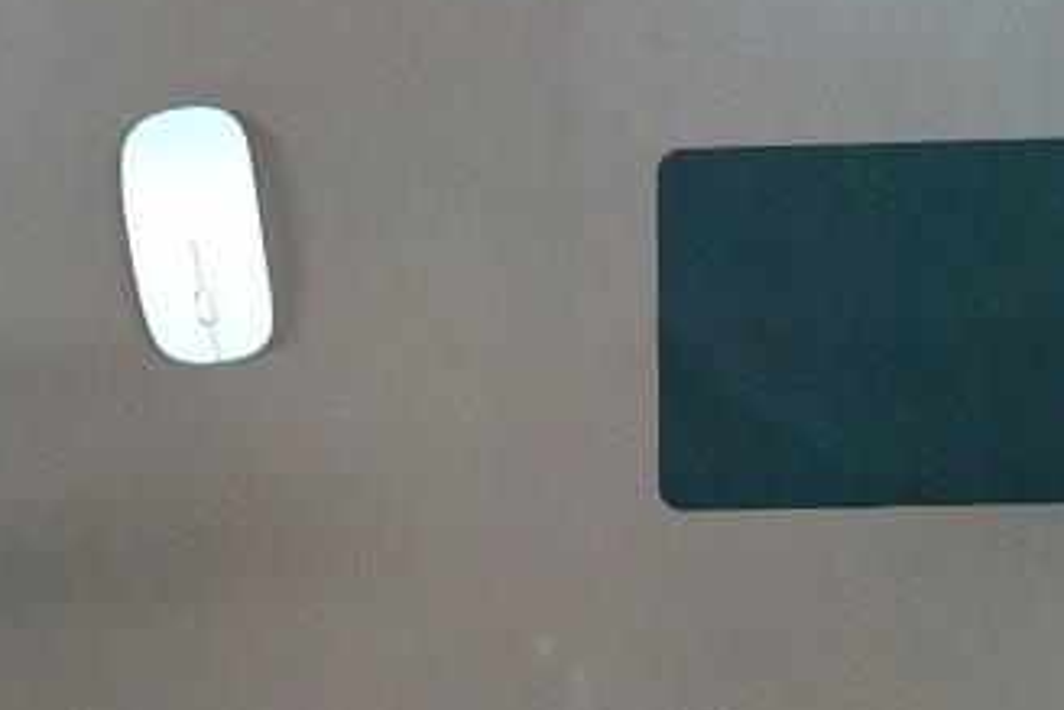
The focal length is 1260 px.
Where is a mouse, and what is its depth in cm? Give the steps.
Pixel: (193, 202)
Opposite edges: (177, 108), (213, 361)
Apparent span = √((213 − 177)² + (361 − 108)²) = 256 px
Actual span ≈ 11.2 cm
Distance from the camera = focal length × actual span ÷ apparent span = 1260 × 11.2 ÷ 256 = 55.1 cm
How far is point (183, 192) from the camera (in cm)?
54.4
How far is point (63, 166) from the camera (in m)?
0.553
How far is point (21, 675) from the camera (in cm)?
58.5
